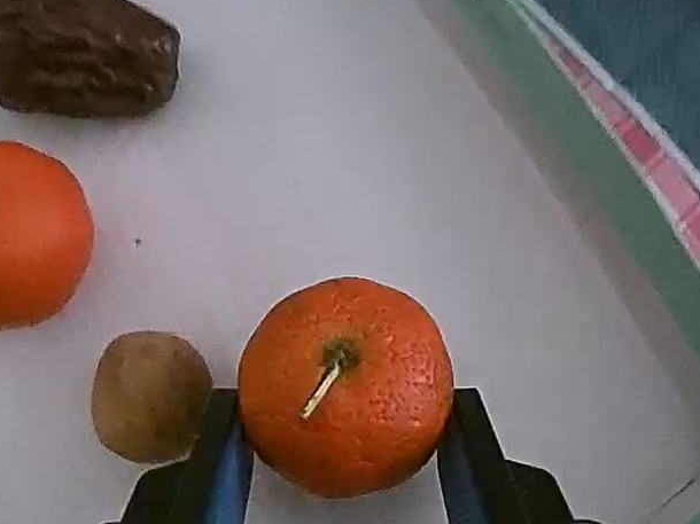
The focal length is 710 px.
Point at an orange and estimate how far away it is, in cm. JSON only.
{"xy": [345, 403], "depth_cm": 10.1}
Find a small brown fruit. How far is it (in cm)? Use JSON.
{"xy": [150, 397], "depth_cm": 12.0}
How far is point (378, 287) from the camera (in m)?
0.11
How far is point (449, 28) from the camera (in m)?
0.15
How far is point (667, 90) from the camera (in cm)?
15.7
